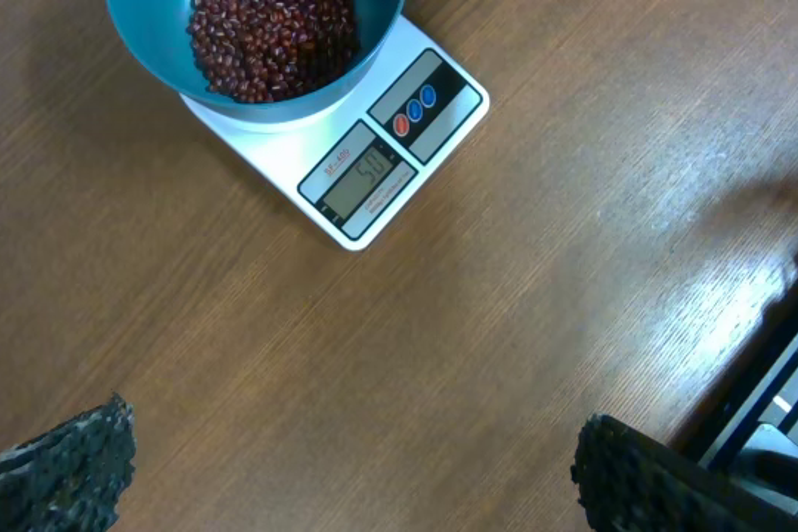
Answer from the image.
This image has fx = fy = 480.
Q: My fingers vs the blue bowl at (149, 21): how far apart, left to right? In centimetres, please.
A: 12.8 left
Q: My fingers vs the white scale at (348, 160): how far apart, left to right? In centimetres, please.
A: 1.0 left
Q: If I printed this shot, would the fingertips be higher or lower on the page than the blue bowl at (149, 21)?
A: lower
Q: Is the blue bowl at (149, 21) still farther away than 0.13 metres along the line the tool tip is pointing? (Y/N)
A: Y
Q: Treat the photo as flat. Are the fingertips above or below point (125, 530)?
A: above
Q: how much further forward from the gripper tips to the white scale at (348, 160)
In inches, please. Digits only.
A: 10.3
